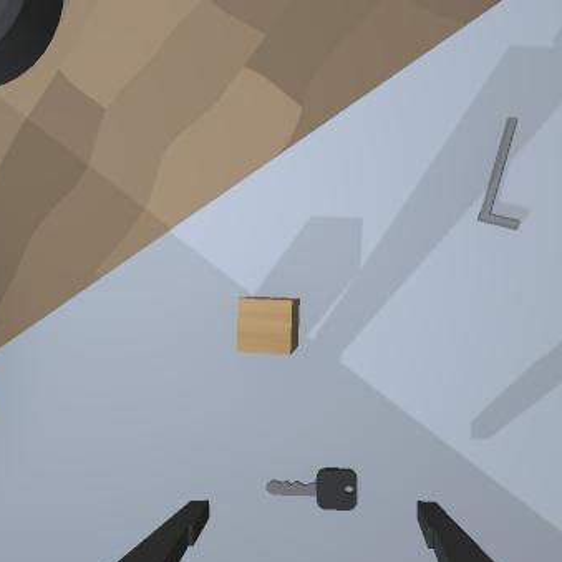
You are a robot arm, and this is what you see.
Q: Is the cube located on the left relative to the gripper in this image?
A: Yes.
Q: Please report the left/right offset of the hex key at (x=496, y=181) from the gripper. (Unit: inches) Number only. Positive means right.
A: 3.0
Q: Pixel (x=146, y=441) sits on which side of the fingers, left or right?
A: left
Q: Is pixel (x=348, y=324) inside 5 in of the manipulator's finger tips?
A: Yes.
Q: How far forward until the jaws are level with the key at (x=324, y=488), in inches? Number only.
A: 0.7
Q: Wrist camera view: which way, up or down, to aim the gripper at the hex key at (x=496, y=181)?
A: up
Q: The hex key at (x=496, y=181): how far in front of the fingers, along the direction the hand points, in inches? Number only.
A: 0.3
